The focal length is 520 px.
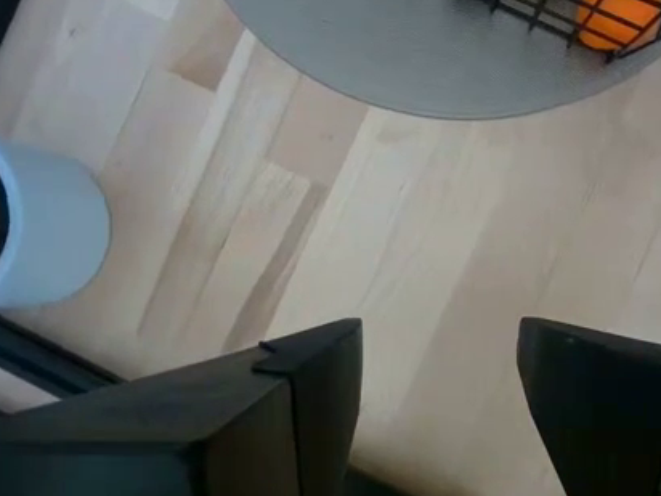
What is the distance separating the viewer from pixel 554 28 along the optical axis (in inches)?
11.90

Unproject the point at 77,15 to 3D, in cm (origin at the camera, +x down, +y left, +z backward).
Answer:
(-15.2, 16.3, -36.1)

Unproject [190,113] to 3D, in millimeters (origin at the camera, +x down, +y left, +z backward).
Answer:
(-85, 88, -343)

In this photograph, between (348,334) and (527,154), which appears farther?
(527,154)

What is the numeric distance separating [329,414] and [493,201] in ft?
0.84

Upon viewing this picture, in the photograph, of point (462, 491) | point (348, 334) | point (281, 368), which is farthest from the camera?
point (462, 491)

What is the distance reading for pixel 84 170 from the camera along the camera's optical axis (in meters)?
0.35

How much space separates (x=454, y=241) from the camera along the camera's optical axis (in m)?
0.31

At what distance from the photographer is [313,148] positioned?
328mm

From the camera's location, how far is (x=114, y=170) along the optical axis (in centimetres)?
35.0

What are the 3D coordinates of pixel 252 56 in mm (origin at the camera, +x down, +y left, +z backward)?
(-120, 48, -337)

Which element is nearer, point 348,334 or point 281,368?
point 281,368

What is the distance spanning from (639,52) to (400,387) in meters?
0.25

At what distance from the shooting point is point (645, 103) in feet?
0.96

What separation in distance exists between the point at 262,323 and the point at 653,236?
9.58 inches

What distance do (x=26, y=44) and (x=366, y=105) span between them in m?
0.23

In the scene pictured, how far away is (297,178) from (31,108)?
184mm

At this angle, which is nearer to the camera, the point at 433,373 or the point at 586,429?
the point at 586,429

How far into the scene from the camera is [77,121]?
1.169ft

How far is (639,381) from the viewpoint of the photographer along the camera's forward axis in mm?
64

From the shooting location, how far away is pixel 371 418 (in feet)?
1.03

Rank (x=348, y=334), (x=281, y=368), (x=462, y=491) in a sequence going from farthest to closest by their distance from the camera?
1. (x=462, y=491)
2. (x=348, y=334)
3. (x=281, y=368)

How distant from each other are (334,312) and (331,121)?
118mm
